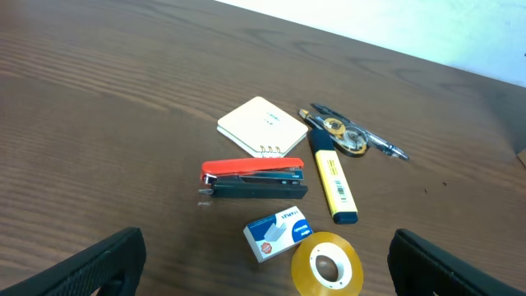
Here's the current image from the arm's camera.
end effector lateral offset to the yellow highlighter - 2.7 inches to the right.
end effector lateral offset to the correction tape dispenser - 3.8 inches to the right.
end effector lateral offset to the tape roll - 2.0 inches to the right.
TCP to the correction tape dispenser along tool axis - 9.1 inches.
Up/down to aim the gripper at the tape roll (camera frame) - Down.
